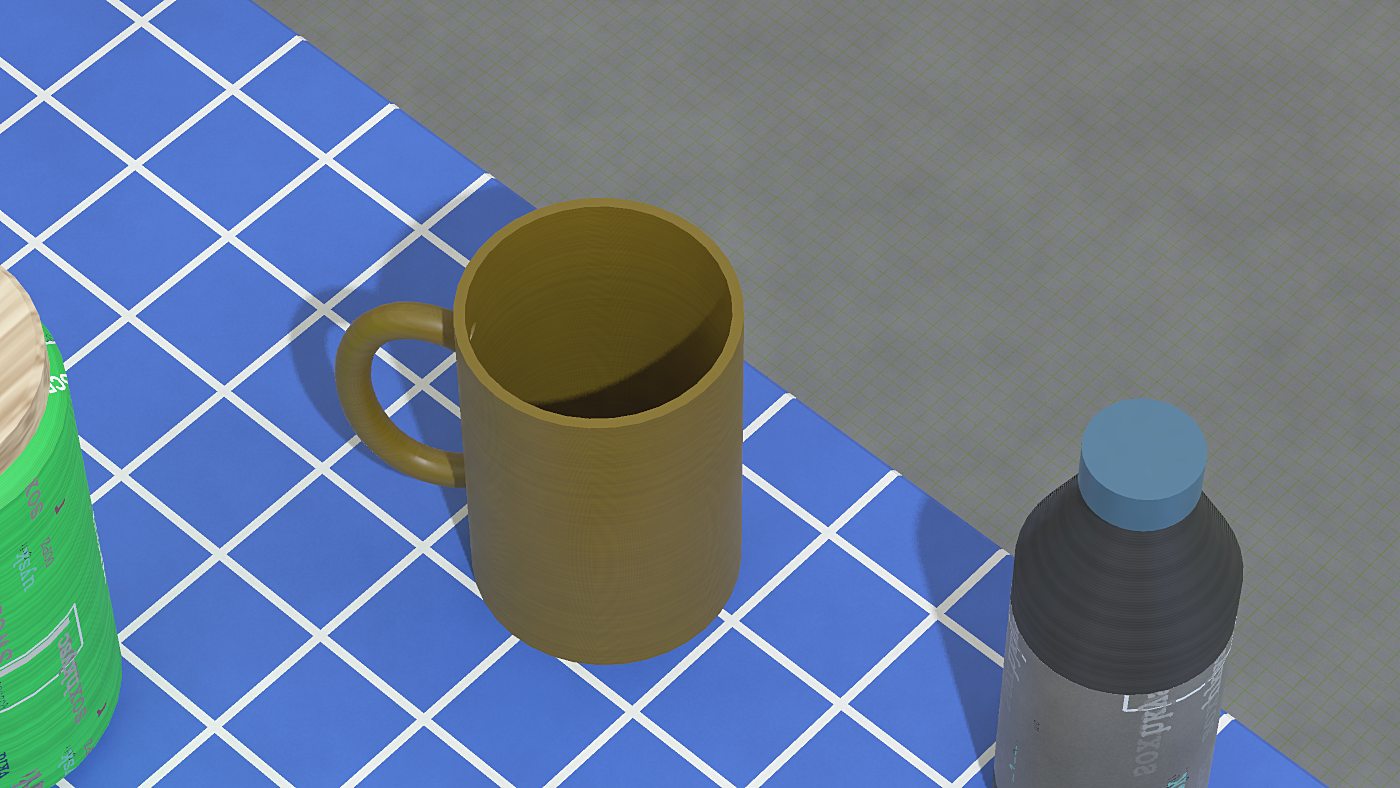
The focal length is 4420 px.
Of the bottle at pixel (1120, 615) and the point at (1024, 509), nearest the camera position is the bottle at pixel (1120, 615).
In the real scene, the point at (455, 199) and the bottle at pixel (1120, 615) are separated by 31.3 cm, point to point.
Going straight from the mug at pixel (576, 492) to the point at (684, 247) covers 7.3 cm.
